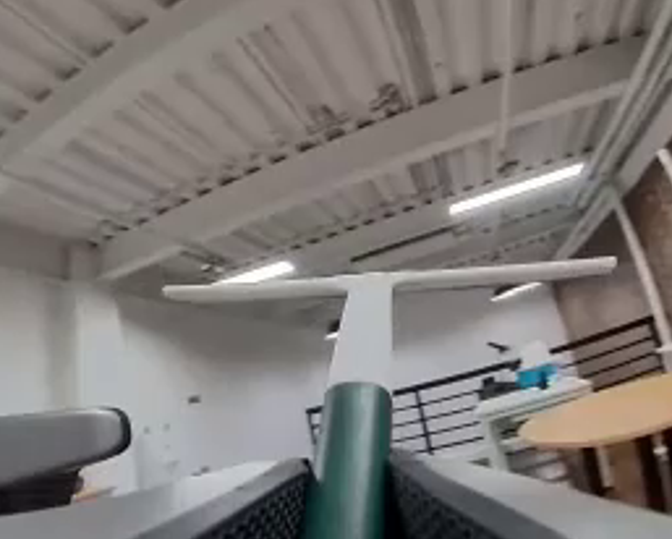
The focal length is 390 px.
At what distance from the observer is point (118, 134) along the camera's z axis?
7.399 ft

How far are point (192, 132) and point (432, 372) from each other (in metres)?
3.88

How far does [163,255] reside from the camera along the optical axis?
10.617ft

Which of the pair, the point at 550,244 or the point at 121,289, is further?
the point at 550,244

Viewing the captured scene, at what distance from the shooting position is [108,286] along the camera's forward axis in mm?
3425

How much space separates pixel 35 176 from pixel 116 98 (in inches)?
47.96

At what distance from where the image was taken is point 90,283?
10.706 feet

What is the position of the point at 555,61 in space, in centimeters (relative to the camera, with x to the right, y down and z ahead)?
(158.4, -149.7, 241.5)

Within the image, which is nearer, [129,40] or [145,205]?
[129,40]

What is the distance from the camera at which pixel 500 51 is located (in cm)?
227.8

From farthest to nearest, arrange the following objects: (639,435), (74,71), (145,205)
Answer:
(145,205) > (74,71) > (639,435)

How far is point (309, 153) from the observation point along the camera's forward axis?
2.88 metres

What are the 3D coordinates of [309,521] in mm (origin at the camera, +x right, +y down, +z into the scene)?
(-7, 70, 100)

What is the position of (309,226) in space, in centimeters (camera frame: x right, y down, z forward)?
(-27.7, -45.3, 413.3)

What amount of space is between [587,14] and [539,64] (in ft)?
1.61

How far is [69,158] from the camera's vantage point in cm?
229.9

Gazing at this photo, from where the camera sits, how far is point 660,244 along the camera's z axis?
128.48 inches

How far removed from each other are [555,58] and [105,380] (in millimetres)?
4440

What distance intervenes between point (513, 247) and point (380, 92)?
3.37m

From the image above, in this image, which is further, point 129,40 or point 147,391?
point 147,391

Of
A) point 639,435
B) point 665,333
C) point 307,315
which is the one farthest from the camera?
point 307,315

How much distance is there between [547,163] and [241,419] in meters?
4.73

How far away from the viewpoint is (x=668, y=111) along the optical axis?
250.0 cm
